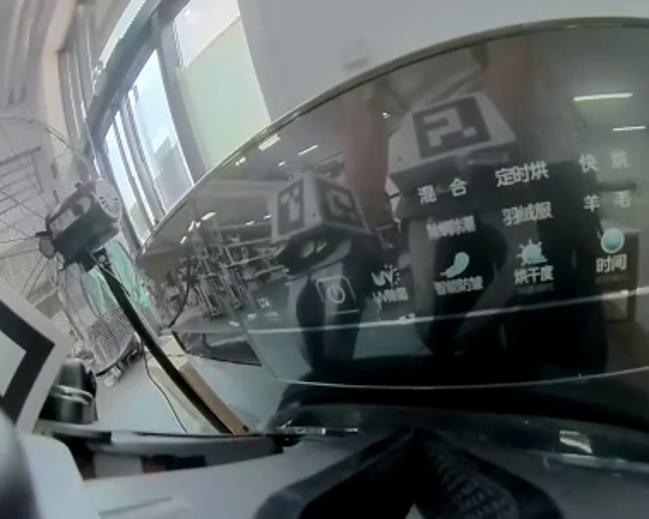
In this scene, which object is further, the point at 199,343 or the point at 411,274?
the point at 199,343

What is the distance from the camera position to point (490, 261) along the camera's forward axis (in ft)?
0.248

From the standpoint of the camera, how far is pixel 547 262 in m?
0.064

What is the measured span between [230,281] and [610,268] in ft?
0.616

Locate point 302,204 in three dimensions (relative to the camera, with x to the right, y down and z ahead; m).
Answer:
(-0.009, -0.022, 0.111)

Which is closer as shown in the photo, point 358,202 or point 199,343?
point 358,202

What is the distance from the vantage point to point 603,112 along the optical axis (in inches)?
1.68

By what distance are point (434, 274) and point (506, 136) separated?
0.053 metres

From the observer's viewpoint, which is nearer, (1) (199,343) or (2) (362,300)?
(2) (362,300)

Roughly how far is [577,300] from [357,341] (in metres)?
0.099

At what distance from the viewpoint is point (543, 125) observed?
2.16 inches

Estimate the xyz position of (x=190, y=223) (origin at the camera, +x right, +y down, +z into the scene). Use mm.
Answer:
(-84, -23, 167)

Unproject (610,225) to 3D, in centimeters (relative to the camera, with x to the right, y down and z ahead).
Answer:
(8.6, -1.6, 4.9)

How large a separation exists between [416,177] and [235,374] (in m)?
0.235

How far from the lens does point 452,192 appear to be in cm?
7.6

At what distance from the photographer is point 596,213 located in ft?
0.167

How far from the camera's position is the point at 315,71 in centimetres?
83.1

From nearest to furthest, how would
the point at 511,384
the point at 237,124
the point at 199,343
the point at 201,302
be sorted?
the point at 511,384
the point at 201,302
the point at 199,343
the point at 237,124

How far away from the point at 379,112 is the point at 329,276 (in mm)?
68

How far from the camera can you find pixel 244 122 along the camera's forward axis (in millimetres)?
1401

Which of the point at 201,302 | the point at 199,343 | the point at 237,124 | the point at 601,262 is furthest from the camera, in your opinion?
the point at 237,124

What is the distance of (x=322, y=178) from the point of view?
102 mm

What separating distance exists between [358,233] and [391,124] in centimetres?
4.1
